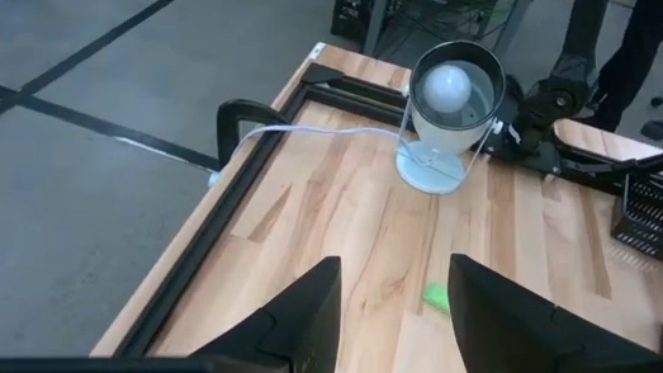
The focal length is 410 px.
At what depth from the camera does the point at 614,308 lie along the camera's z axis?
48.7 cm

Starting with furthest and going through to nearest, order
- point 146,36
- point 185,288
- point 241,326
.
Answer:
point 146,36, point 185,288, point 241,326

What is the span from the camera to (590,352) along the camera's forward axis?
5.5 cm

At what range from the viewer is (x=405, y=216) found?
55.0 centimetres

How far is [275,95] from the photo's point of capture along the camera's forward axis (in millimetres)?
2142

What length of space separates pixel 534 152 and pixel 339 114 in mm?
322

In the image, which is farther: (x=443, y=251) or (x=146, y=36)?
(x=146, y=36)

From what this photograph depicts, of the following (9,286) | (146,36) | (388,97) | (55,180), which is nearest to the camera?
(388,97)

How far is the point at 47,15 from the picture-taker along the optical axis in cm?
233.4

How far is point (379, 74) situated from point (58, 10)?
2385 millimetres

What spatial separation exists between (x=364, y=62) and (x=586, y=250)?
1.679 feet

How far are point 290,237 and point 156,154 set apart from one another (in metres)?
1.43

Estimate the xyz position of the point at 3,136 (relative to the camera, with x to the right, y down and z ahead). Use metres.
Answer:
(-1.288, -0.196, 1.704)

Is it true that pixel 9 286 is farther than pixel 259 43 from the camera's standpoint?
No

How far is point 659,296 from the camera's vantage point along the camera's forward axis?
510mm

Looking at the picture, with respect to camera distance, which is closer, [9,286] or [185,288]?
[185,288]

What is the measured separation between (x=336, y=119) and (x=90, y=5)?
2.46 metres

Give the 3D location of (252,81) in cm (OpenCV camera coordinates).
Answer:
(-40.6, -54.5, 219.3)

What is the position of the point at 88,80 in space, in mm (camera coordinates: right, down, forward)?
(-1138, -496, 2014)

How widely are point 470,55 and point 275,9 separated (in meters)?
2.56

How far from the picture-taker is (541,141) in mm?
632

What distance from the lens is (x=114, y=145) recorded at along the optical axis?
1749mm

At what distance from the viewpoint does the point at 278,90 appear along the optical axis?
2172mm
